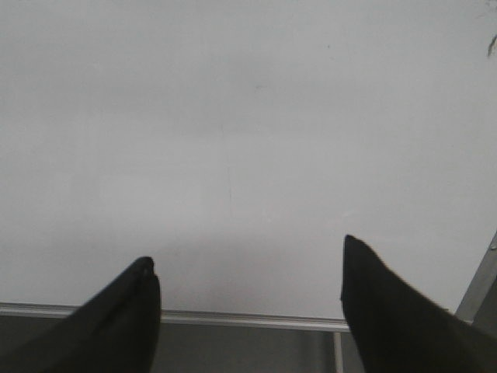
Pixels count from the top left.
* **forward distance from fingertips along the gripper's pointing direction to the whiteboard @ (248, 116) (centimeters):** 19.1
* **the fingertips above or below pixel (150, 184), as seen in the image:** below
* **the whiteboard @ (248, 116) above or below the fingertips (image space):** above
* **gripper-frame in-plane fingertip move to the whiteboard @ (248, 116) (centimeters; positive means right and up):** [-0.2, 1.2]
